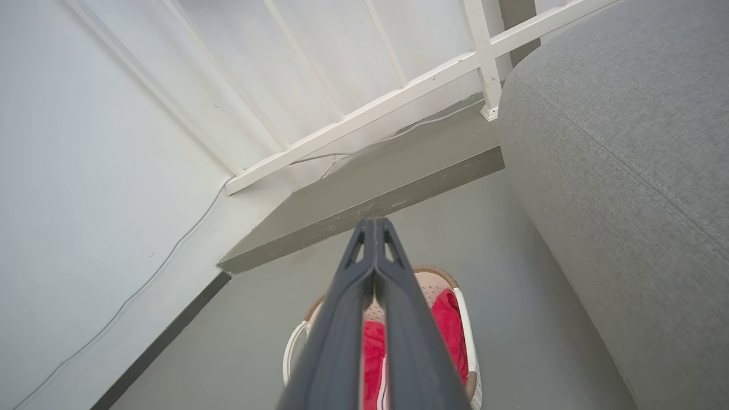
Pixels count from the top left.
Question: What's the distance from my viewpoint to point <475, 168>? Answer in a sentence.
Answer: Relative to the camera, point <475, 168> sits at a depth of 68.8 centimetres.

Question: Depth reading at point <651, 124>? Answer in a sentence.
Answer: By my estimate, point <651, 124> is 20.0 centimetres from the camera.

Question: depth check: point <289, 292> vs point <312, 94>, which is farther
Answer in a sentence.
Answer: Ranking point <289, 292> and point <312, 94> by depth, the farther comes out as point <312, 94>.

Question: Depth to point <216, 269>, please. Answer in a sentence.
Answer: The z-distance from the camera to point <216, 269> is 93.3 centimetres.

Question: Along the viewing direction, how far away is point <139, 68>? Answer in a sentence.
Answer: Along the camera's viewing axis, point <139, 68> is 67.6 centimetres out.

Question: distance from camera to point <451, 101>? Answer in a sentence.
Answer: The camera's distance to point <451, 101> comes out to 91.1 centimetres.

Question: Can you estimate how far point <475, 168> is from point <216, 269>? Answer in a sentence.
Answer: Point <216, 269> and point <475, 168> are 87.1 centimetres apart.

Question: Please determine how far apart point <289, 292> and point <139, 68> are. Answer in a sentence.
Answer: The distance separating point <289, 292> and point <139, 68> is roughly 69.2 centimetres.

